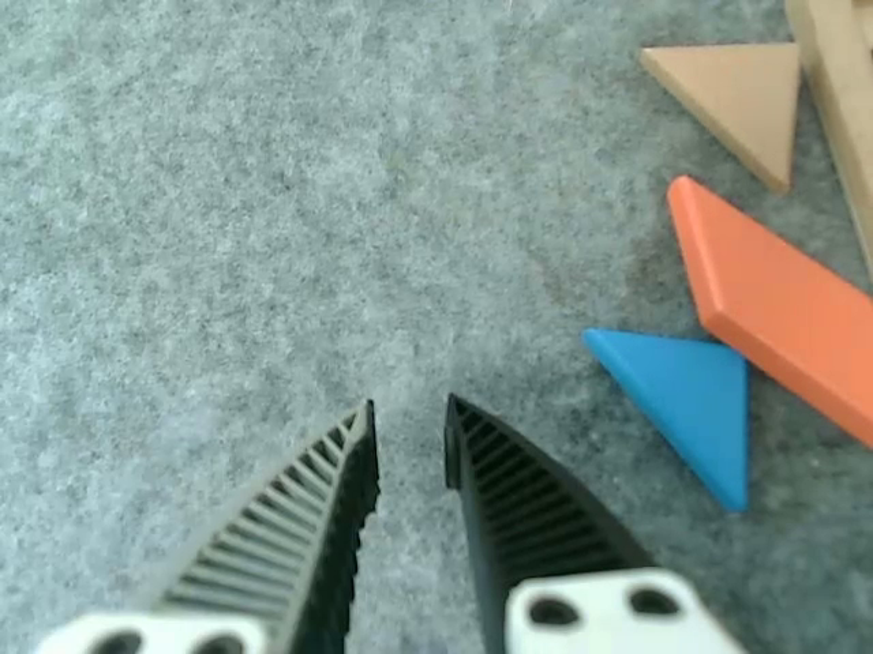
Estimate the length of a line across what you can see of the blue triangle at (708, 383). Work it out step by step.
Physical size ≈ 2.2 cm
Opposite edges: (657, 426), (741, 356)
Apparent size = √((741 − 657)² + (426 − 356)²) = 109 px
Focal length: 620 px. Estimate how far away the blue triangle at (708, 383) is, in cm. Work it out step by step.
Depth = focal length × physical size / apparent size = 620 × 2.2 / 109 = 12.5 cm
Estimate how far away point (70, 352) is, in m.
0.143
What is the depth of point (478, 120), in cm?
14.0
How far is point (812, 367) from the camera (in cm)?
11.3
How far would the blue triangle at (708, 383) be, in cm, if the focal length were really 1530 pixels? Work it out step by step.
Depth = focal length × physical size / apparent size = 1530 × 2.2 / 109 = 30.9 cm
